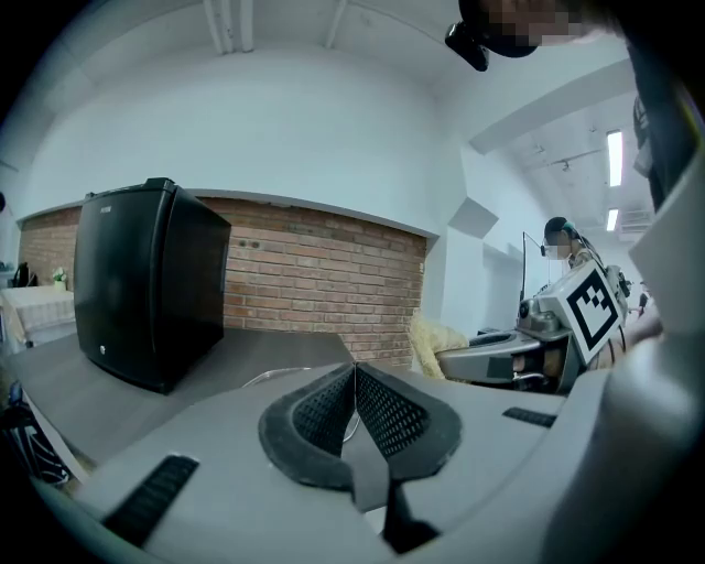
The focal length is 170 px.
(1) what depth is the surface at x=490, y=226 at
Solution: Approx. 97 centimeters.
(2) What's the z-distance of the surface at x=379, y=306 from the camera?
Solution: Approx. 102 centimeters.
(3) Estimate depth: the surface at x=473, y=241.
Solution: Approx. 102 centimeters.
(4) Say whether the surface at x=425, y=165 is located less than 80 centimeters from the camera that shot this. Yes or no?
Solution: No.
(5) How much is the distance from the surface at x=474, y=212 to the surface at x=458, y=295?
Solution: Approx. 55 centimeters.
